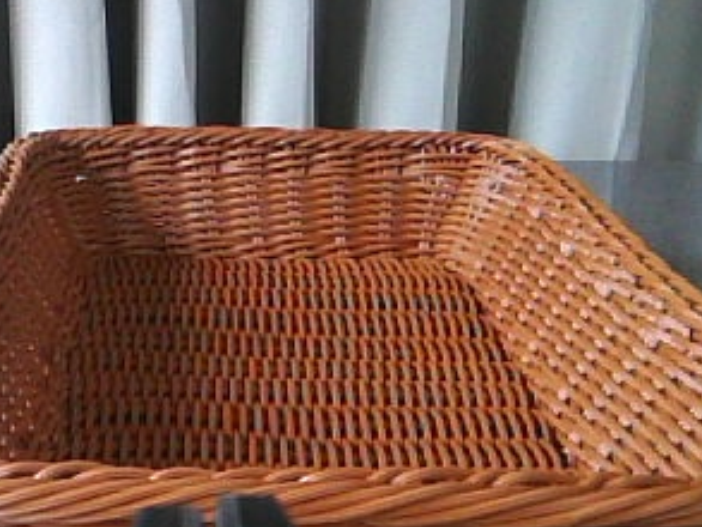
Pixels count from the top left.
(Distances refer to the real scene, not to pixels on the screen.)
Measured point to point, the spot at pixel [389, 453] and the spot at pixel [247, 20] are 44 centimetres apart.
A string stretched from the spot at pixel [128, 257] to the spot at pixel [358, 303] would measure 11 centimetres.
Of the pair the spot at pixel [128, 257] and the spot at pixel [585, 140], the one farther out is the spot at pixel [585, 140].
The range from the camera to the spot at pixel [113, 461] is 37 centimetres.
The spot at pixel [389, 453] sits 39 centimetres from the camera.
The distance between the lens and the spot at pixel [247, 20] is 76 centimetres.
